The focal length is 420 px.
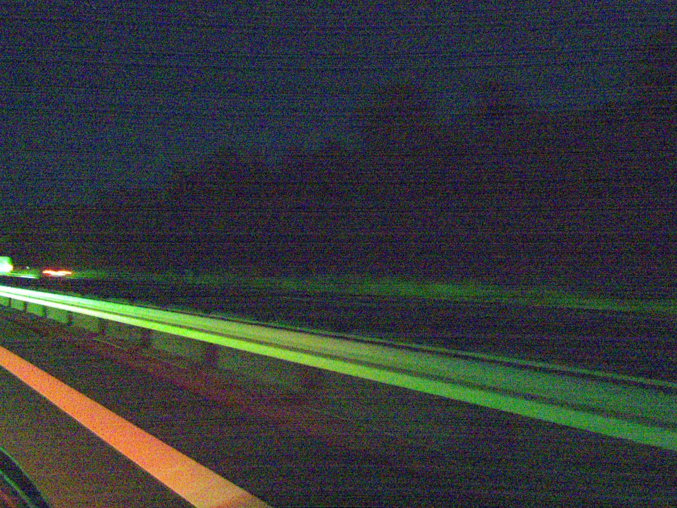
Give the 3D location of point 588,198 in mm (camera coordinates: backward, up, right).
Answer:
(-23071, 2933, 13700)

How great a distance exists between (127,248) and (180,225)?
1606 centimetres

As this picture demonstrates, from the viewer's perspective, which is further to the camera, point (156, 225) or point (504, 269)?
point (156, 225)

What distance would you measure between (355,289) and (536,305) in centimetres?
1134

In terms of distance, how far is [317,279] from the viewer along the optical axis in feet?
113

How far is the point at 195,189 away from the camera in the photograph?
190ft

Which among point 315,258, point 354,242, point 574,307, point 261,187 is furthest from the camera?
point 261,187

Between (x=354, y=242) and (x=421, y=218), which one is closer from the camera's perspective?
(x=421, y=218)

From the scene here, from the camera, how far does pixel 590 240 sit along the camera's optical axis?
26.0 m

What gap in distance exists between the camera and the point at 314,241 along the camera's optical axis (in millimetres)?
36964

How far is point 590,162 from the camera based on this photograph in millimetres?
23537

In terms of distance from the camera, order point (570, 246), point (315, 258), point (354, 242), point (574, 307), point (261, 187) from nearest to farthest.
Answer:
point (574, 307) → point (570, 246) → point (354, 242) → point (315, 258) → point (261, 187)

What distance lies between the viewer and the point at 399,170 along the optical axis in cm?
3237

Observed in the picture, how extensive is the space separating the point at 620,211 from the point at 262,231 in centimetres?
3146

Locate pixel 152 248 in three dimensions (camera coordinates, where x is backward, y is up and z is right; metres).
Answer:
(-57.67, 0.72, -25.34)

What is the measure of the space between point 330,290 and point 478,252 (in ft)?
33.2

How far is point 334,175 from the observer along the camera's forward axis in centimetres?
4052

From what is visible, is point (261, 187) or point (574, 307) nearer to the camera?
point (574, 307)

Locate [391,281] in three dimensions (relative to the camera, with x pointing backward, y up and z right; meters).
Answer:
(-28.79, -1.85, 3.62)

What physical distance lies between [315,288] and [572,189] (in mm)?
17540

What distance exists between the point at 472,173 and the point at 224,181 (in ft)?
111

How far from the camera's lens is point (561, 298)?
2056 cm

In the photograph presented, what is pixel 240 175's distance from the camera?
172ft
